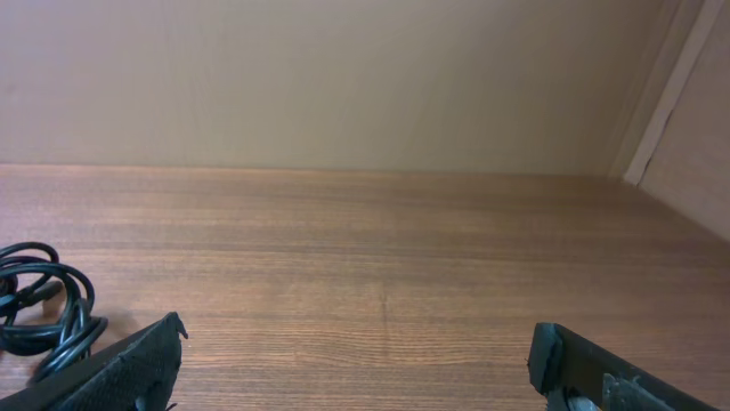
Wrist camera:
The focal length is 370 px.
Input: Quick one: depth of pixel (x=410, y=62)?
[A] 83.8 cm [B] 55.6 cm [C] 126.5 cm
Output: [B]
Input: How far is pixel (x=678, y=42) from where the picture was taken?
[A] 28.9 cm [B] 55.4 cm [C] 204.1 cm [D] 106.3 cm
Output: [B]
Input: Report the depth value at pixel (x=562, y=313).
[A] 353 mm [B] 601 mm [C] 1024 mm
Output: [A]
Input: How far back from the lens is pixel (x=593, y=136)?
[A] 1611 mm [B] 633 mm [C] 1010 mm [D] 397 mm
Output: [B]
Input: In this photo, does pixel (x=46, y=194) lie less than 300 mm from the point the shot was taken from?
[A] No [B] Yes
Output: [A]
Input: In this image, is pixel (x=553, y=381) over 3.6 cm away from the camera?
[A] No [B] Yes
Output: [B]
